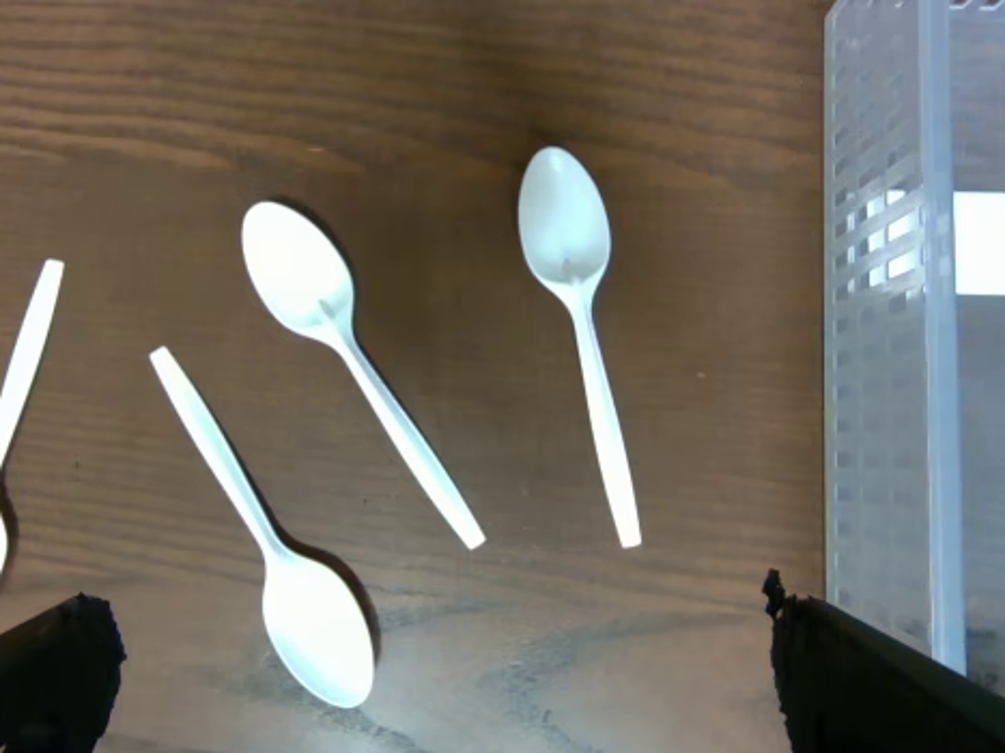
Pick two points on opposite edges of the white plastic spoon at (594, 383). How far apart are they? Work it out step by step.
True span ~ 17.0 cm
Edges: (548, 149), (627, 546)
Apparent span = sqrt((627 - 548)**2 + (546 - 149)**2) = 405 px
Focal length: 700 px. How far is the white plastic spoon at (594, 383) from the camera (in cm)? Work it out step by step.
Distance = focal length * true span / apparent span = 700 * 17.0 / 405 = 29.4 cm
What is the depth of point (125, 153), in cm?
31.4
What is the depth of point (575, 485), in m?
0.29
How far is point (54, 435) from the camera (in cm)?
30.2
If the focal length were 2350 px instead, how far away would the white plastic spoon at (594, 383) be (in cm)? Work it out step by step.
Distance = focal length * true span / apparent span = 2350 * 17.0 / 405 = 98.6 cm
